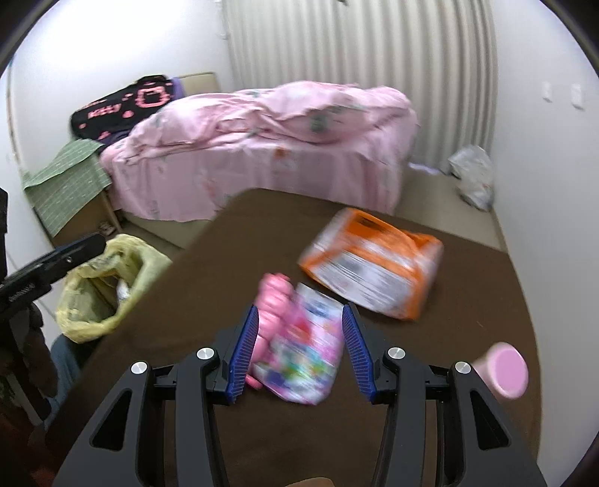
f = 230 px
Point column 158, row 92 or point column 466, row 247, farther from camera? point column 158, row 92
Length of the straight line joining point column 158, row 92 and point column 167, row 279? roughly 2.159 m
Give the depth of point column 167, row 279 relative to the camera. roughly 0.269 m
